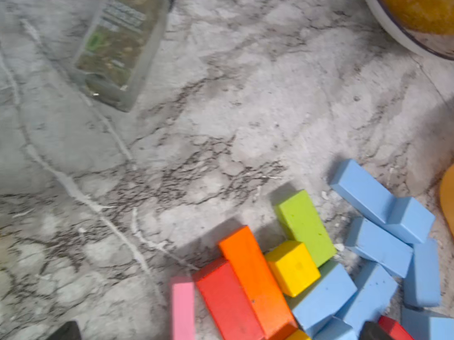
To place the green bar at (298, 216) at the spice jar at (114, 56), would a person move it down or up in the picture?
up
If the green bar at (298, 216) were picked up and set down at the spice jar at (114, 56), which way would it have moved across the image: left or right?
left
